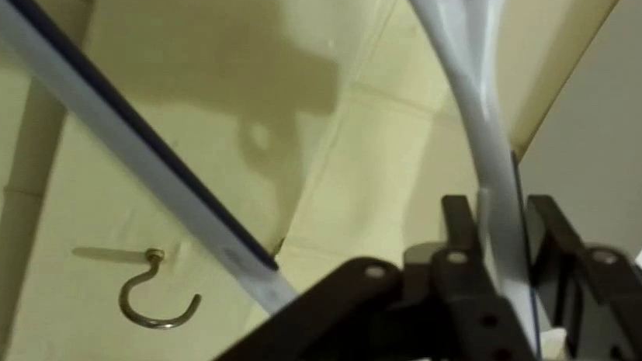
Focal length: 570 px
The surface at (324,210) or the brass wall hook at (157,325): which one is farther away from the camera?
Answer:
The surface at (324,210).
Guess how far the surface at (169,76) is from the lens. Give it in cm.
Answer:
21 cm.
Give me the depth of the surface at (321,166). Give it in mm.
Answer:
255 mm.
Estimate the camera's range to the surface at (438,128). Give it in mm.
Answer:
256 mm.
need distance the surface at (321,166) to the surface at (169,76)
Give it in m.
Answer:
0.08 m.
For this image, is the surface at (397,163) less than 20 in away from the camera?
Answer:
Yes.
